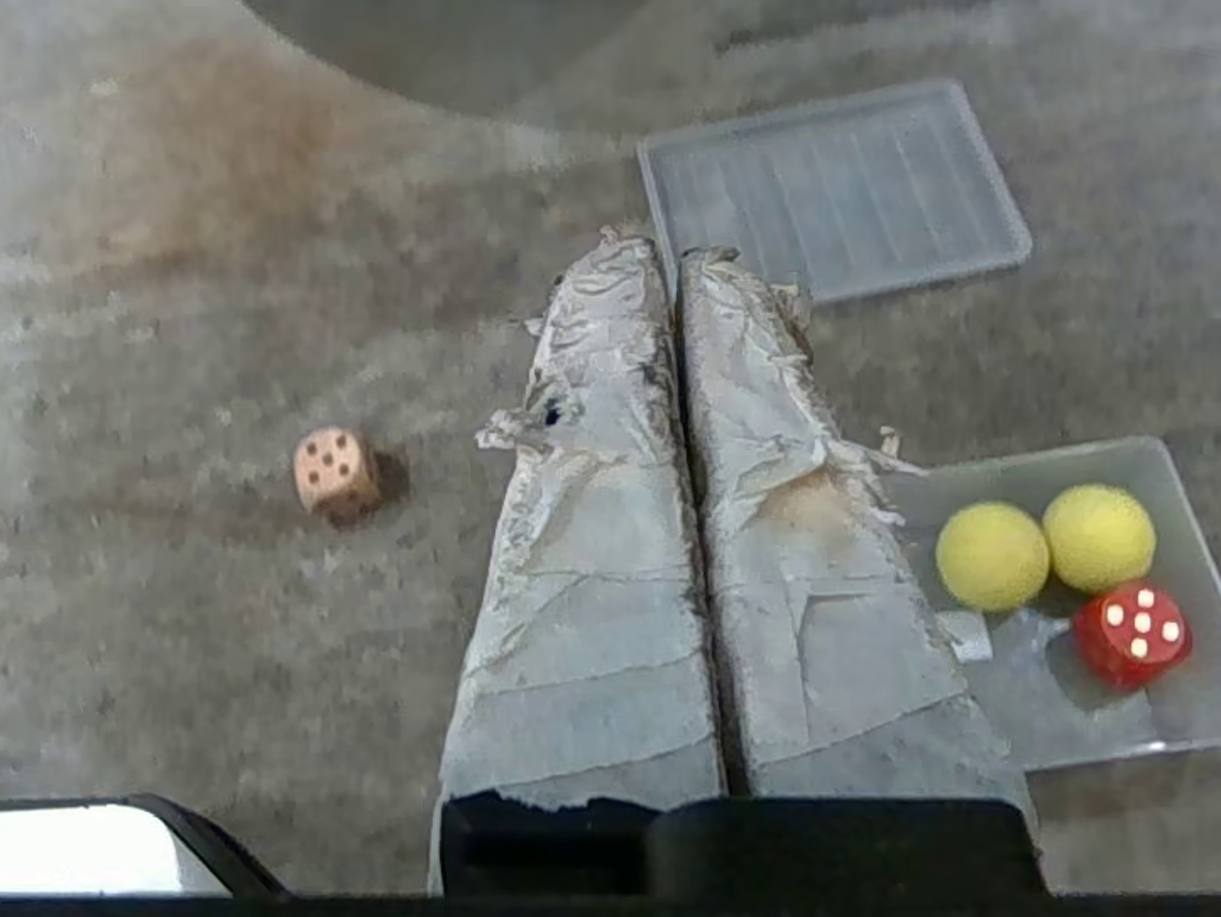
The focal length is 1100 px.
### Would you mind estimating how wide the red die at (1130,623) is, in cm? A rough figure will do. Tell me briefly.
Measured across, the red die at (1130,623) comes to 6cm.

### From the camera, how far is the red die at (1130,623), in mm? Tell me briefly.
The distance from the camera to the red die at (1130,623) is 632mm.

